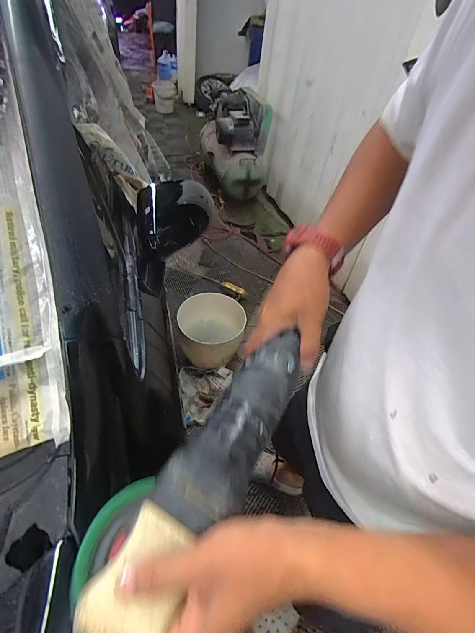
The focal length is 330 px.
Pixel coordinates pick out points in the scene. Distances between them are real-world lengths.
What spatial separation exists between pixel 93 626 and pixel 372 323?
321 mm

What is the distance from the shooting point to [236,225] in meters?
2.67

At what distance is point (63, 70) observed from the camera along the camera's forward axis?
59.2cm

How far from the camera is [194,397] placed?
4.974ft

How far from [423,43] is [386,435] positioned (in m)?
1.76

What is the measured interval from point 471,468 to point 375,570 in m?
0.11

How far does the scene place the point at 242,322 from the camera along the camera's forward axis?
166.9 cm

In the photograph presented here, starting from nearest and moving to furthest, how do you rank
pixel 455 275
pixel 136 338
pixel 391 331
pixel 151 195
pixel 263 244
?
pixel 455 275 → pixel 391 331 → pixel 136 338 → pixel 151 195 → pixel 263 244

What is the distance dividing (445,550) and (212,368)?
1309 mm

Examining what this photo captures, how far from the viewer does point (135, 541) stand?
0.26 meters

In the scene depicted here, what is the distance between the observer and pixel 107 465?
790 millimetres

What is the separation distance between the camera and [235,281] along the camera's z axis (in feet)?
7.20

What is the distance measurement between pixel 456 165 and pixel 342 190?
187mm

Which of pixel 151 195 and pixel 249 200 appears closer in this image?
pixel 151 195

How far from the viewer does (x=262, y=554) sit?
237 mm

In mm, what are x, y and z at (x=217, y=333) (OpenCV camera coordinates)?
(-100, 83, 1641)

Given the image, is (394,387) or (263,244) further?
(263,244)

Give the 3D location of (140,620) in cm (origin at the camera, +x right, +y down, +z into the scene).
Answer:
(-6.8, 21.3, 22.9)

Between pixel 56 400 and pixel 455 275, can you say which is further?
pixel 56 400

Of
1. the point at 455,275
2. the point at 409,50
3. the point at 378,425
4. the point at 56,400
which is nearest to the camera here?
the point at 455,275

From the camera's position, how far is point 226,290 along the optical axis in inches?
80.72

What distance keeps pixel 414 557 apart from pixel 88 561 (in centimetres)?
30.1

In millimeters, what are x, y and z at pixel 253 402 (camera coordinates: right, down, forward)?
(16, 89, 337)
